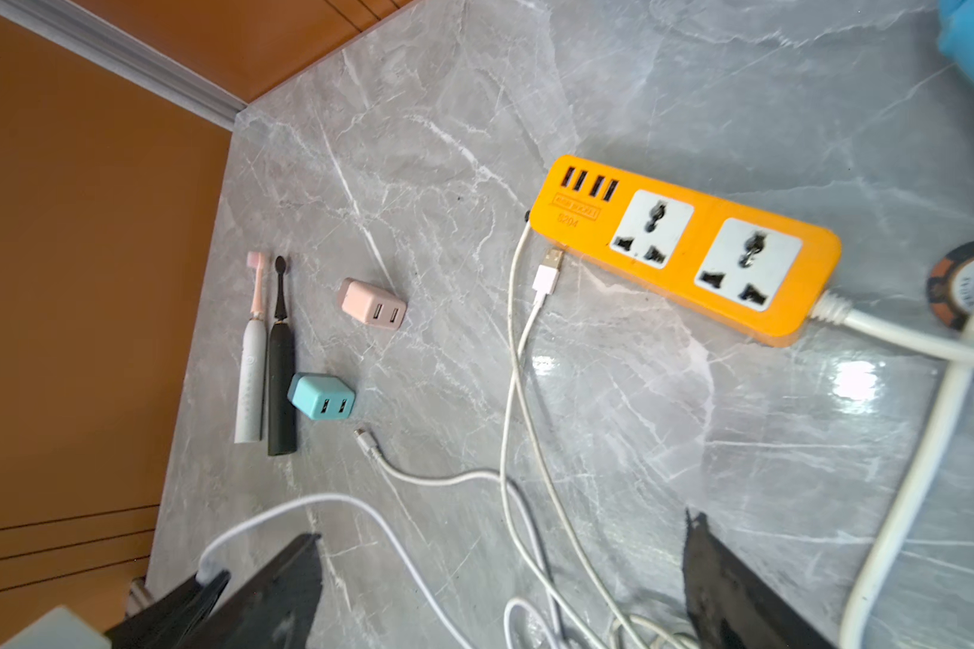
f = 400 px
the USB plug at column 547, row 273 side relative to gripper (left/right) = right
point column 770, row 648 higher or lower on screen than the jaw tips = lower
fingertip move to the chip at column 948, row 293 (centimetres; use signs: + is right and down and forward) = (18.6, -2.4, 9.6)
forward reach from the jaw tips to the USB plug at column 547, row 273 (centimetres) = 20.2
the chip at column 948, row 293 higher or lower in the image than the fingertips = higher
